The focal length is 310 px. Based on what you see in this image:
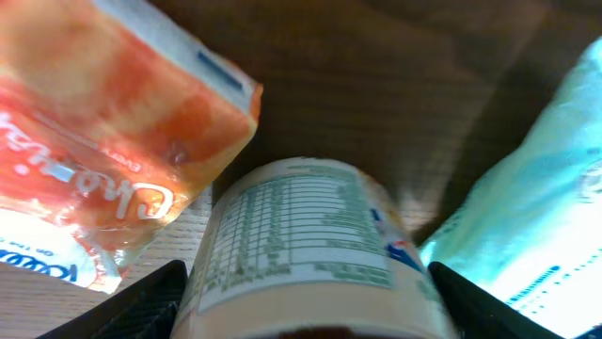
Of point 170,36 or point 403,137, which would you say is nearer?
point 170,36

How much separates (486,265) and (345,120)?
6.4 centimetres

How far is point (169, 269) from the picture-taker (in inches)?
3.39

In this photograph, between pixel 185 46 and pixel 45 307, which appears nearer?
pixel 185 46

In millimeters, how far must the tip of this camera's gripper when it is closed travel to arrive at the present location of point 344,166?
38

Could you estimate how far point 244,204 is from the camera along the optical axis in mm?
84

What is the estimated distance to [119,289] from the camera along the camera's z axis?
127 millimetres

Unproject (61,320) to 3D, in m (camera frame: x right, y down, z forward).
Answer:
(-0.111, 0.069, 0.138)

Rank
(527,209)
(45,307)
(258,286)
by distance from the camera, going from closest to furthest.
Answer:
(258,286) → (527,209) → (45,307)

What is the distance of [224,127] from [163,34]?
2.2 cm

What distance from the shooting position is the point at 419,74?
9.2 cm

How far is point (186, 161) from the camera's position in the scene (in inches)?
2.66

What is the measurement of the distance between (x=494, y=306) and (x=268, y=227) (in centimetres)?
5.2

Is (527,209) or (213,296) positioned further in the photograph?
(527,209)

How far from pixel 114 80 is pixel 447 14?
0.276 feet

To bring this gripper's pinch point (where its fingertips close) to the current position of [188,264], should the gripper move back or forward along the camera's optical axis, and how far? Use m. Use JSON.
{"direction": "forward", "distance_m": 0.028}

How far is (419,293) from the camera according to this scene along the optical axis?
65 mm

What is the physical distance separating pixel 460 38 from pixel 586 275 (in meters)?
0.085

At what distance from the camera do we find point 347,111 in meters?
0.095

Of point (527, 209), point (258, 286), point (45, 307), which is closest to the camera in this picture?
point (258, 286)

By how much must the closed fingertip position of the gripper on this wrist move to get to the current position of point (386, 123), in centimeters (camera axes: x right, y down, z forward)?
(2.8, -4.9, 0.3)

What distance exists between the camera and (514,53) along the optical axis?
9.0 cm

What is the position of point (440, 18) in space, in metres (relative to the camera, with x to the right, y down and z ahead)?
(0.038, -0.042, 0.084)

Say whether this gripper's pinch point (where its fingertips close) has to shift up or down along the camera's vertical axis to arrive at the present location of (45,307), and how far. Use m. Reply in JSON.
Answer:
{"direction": "down", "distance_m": 0.027}

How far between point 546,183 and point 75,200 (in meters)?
0.118

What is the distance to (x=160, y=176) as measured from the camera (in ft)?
0.225

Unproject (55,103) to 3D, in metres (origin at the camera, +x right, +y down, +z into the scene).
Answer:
(-0.047, -0.013, 0.057)
